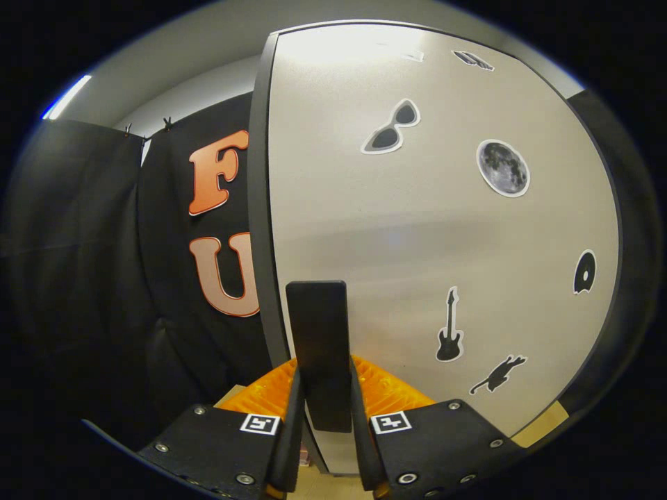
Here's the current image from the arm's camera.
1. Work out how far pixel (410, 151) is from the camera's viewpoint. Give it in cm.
~12.9 cm.
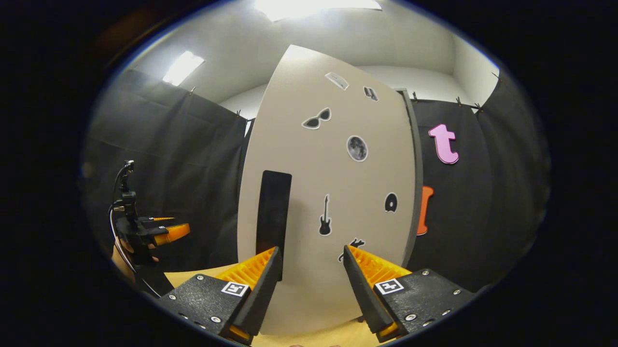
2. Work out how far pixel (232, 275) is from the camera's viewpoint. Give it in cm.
~8.2 cm.
